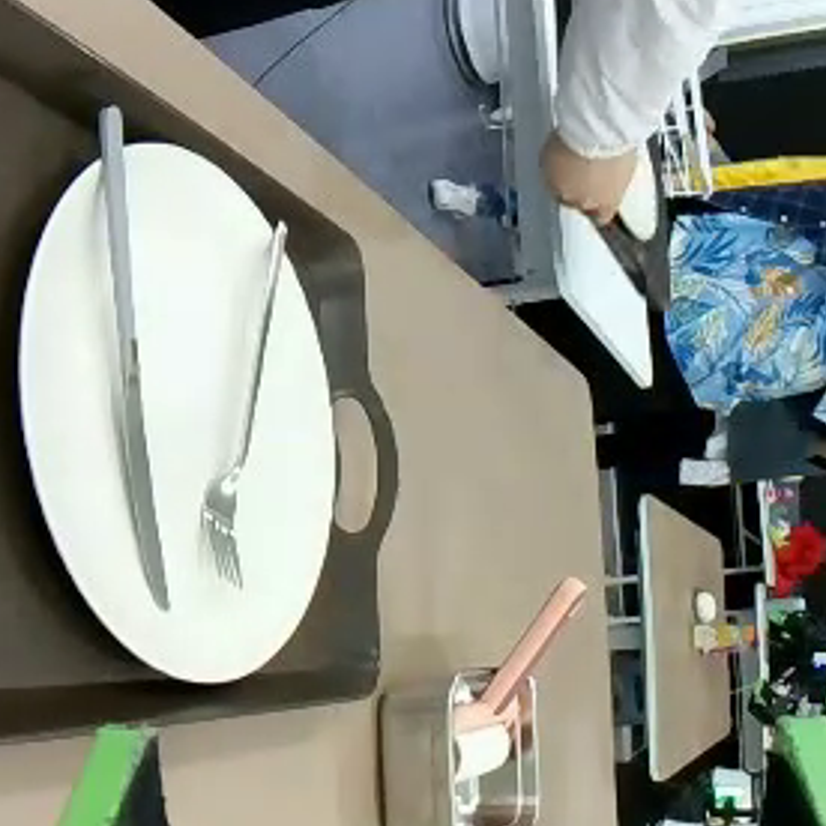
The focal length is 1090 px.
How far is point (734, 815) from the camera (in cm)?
226.0
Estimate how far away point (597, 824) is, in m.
1.176
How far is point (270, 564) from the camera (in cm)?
55.4
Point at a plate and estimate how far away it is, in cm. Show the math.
Position in the image: (199, 234)
Endpoints: (133, 148), (221, 680)
Apparent span = sqrt((221 - 133)^2 + (680 - 148)^2) = 539 px
Real span: about 24.9 cm
Distance = focal length * real span / apparent span = 1090 * 24.9 / 539 = 50.4 cm
